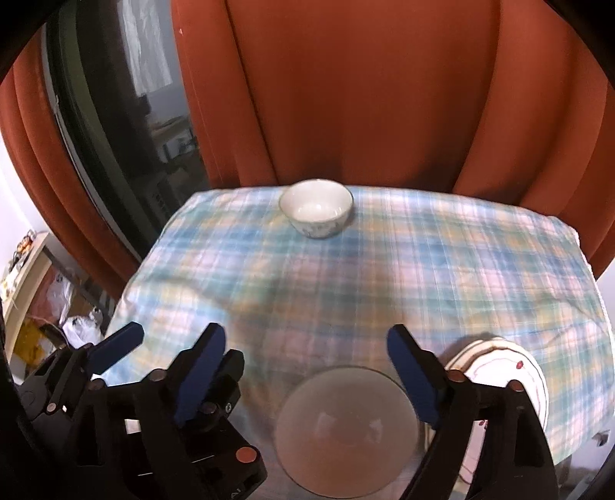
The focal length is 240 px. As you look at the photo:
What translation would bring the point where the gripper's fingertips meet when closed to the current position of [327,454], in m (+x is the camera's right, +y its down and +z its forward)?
(0.019, 0.143, 0.041)

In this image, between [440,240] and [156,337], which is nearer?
[156,337]

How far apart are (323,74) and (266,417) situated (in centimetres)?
53.2

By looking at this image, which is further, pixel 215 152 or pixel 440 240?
pixel 215 152

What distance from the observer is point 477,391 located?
0.057 meters

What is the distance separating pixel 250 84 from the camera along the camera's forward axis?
0.344m

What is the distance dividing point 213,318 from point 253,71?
436 mm

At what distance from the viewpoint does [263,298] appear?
357 mm

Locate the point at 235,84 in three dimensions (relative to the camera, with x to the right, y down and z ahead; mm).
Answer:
(-133, -336, 339)

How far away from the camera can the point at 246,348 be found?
0.307 m

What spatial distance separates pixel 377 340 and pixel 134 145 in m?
1.271

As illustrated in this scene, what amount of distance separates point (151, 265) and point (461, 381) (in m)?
0.524

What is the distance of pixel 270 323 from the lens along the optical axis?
1.077 feet

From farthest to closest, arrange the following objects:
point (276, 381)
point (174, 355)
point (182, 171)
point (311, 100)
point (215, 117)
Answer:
point (182, 171), point (215, 117), point (311, 100), point (174, 355), point (276, 381)

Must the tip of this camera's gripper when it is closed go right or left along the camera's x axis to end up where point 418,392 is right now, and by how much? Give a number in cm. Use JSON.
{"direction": "right", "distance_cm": 4.0}

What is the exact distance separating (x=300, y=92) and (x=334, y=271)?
0.333 meters

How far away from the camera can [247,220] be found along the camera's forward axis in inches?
18.74

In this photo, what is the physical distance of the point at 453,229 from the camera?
0.413m

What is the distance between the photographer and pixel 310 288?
0.361 m

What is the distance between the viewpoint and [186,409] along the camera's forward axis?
63 mm

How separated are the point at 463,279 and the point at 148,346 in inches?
21.30

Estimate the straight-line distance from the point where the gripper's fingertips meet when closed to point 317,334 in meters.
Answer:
0.193

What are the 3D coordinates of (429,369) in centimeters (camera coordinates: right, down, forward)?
(4.5, 3.8, 7.2)

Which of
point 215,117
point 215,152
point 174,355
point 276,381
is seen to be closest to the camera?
point 276,381

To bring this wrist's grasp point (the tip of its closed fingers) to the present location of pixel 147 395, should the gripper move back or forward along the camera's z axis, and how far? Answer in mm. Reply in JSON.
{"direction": "back", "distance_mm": 74}

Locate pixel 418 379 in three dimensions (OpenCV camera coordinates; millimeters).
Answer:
(41, 42, 73)

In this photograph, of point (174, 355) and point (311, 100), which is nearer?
point (174, 355)
